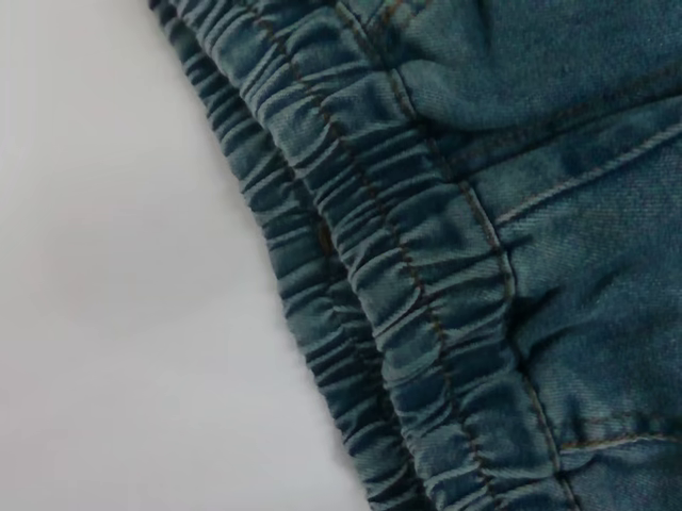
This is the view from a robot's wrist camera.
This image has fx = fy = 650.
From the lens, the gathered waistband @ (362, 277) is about 17.9 cm away.
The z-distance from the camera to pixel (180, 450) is 19.6 cm.
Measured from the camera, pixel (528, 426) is 18.1 cm away.
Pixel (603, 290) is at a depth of 17.7 cm.
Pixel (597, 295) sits 17.8 cm from the camera.
